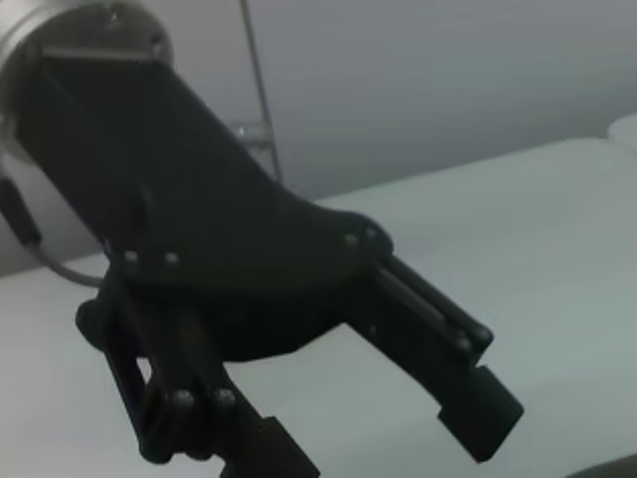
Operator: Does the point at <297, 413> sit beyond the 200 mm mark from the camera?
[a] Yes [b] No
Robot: a
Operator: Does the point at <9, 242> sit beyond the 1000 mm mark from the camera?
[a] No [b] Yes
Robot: a
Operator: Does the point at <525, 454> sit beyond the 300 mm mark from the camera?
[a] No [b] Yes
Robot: b
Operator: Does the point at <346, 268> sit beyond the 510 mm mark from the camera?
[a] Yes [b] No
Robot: b
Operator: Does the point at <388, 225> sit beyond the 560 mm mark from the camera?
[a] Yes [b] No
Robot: a
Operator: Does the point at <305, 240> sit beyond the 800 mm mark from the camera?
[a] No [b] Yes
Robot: a
